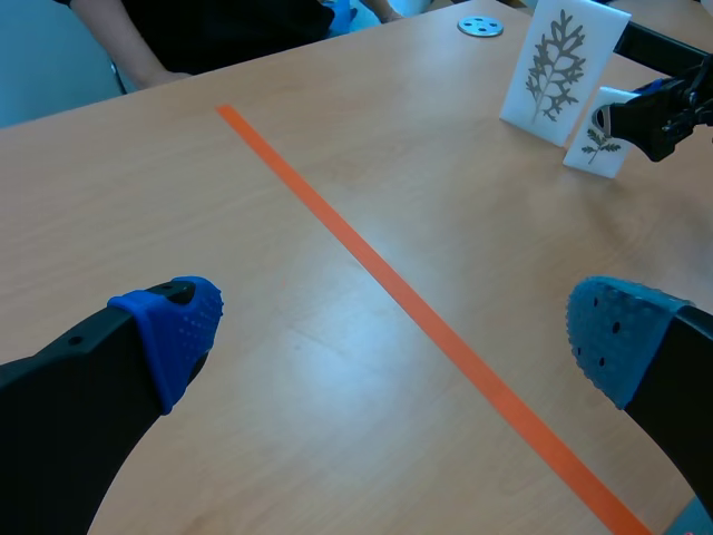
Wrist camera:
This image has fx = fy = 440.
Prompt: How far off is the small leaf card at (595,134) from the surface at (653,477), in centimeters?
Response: Around 34.3 centimeters

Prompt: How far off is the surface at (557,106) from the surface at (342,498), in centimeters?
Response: Around 47.5 centimeters

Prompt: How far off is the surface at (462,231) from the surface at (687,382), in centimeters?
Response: Around 36.0 centimeters

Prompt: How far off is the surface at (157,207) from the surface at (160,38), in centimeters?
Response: Around 57.5 centimeters

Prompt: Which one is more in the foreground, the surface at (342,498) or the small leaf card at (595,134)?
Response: The surface at (342,498)

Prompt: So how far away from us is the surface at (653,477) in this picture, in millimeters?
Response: Around 290 millimeters

